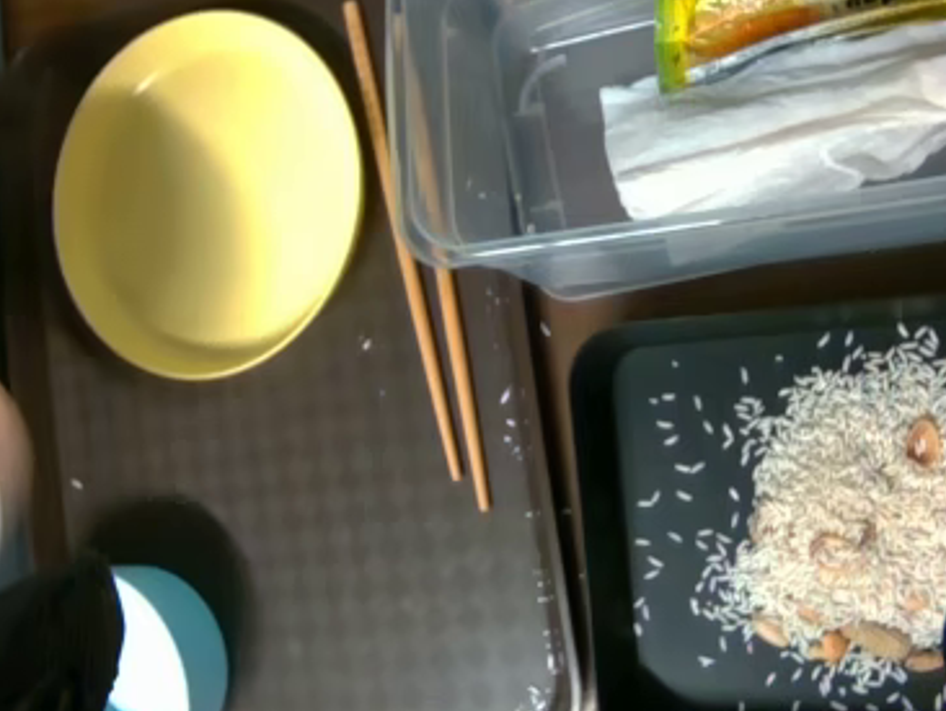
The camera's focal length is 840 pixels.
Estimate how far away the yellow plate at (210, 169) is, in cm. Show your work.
Physical span ≈ 18.5 cm
Edges: (208, 14), (208, 378)
Apparent span = 378 - 14 = 364 px
Distance = focal length * physical span / apparent span = 840 * 18.5 / 364 = 42.7 cm
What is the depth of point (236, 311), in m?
0.432
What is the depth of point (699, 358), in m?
0.360
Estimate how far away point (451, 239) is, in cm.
29.1
